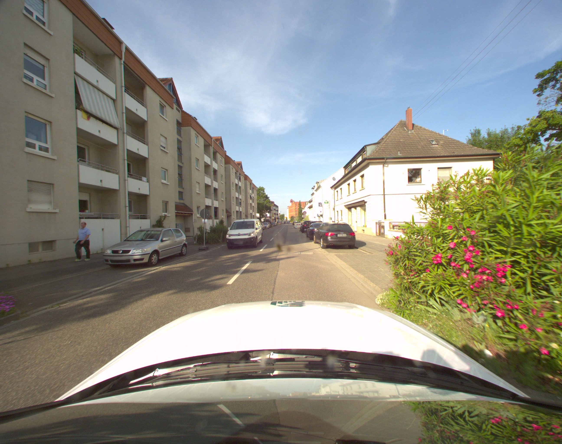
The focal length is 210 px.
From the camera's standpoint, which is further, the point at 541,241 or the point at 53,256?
the point at 53,256

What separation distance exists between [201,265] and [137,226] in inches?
386

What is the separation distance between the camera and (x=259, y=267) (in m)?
7.01

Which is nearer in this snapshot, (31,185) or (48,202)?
(31,185)

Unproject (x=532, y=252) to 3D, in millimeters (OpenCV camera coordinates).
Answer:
(2799, 351, 2381)

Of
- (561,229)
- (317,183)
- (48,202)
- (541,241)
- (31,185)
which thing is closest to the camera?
(541,241)

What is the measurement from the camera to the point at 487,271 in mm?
2653

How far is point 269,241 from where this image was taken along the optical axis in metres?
16.4

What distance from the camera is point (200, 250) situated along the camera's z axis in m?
12.0

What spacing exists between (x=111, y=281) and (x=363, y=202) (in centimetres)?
1969

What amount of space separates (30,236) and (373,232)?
2114cm

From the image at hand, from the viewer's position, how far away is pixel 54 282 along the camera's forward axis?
604 cm

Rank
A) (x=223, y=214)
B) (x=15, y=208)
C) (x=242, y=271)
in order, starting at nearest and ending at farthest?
1. (x=242, y=271)
2. (x=15, y=208)
3. (x=223, y=214)

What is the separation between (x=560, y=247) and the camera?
2.28 metres

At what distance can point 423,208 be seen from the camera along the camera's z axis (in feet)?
12.3

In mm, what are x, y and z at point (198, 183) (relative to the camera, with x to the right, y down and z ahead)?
(-10275, -4426, 25113)

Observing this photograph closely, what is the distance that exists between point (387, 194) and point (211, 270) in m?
17.7

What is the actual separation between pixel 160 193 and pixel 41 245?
8.98m

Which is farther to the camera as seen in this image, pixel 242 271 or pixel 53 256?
pixel 53 256

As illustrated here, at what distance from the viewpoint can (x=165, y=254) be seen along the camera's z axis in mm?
8779

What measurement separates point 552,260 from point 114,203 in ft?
57.3

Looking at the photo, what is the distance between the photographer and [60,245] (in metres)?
9.68

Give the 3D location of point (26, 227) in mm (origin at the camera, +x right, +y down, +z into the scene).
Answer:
(-10357, 254, 8418)
